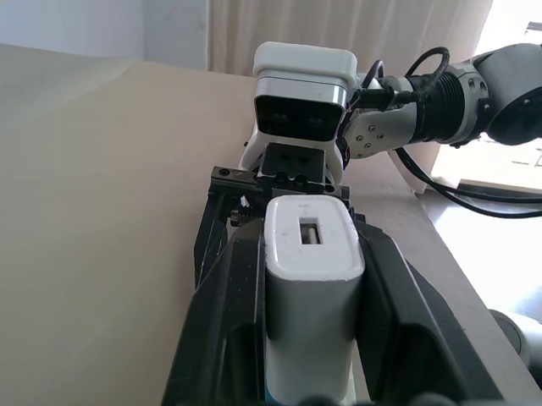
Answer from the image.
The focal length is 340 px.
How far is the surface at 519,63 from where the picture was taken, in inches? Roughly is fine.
10
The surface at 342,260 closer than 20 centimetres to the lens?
yes
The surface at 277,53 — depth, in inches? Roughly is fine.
5
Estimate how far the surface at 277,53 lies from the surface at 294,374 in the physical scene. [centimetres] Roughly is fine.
12
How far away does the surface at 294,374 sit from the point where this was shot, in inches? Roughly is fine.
3
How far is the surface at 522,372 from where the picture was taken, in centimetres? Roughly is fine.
17
